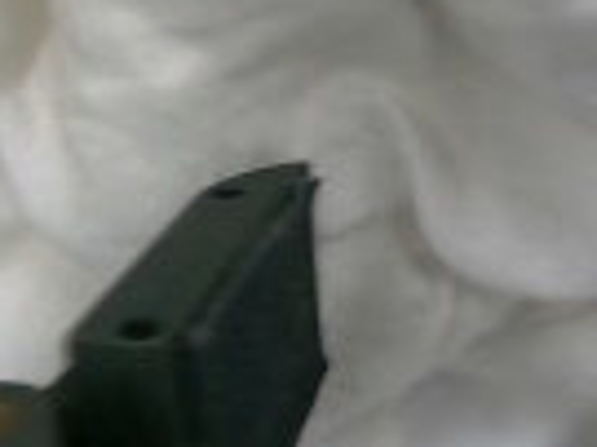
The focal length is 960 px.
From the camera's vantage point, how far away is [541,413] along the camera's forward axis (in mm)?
143

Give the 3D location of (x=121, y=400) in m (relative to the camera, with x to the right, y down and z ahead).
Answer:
(-0.013, 0.014, 0.080)

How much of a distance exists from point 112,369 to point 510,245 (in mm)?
59

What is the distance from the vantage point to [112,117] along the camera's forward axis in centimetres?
12.4

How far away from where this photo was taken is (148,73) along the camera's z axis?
4.69 inches

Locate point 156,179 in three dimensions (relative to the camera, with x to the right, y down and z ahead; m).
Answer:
(-0.016, -0.005, 0.125)

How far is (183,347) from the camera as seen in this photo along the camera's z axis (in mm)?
79

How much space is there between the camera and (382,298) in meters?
0.13

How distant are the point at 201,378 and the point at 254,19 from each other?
1.99 inches

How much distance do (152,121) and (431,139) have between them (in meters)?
0.03

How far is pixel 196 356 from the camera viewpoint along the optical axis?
0.08 meters

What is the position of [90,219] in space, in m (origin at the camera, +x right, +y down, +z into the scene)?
(-0.025, -0.001, 0.129)

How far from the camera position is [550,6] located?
0.313 ft

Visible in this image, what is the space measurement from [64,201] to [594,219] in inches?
2.60

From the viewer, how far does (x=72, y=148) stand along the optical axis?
0.13 meters

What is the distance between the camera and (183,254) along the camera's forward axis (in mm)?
94
